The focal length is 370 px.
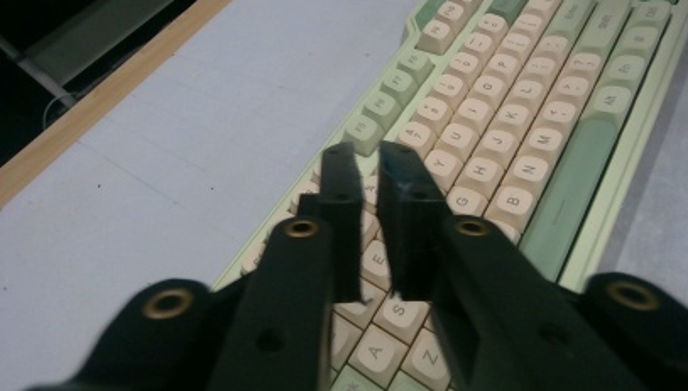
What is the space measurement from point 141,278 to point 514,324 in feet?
0.761

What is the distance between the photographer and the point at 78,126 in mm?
368

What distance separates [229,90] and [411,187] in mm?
264

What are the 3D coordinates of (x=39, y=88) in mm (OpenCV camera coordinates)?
(-1080, -378, 1304)

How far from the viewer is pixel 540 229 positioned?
15.2 cm

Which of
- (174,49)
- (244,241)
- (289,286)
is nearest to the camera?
(289,286)

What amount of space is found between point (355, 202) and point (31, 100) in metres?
1.693

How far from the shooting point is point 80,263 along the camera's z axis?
9.71 inches

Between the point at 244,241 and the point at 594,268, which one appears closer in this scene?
the point at 594,268

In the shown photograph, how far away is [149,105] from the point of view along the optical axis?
1.077 feet

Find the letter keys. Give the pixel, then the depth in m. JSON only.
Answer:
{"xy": [511, 104], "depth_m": 0.191}

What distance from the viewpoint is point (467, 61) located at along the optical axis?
0.207 metres

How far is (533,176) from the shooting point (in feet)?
0.537

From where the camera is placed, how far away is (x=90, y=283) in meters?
0.235

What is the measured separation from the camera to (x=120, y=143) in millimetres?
309

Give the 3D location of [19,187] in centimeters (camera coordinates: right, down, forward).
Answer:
(-28.9, -0.8, 32.7)

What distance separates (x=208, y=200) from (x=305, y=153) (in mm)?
72

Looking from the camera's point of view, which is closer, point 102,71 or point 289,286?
point 289,286
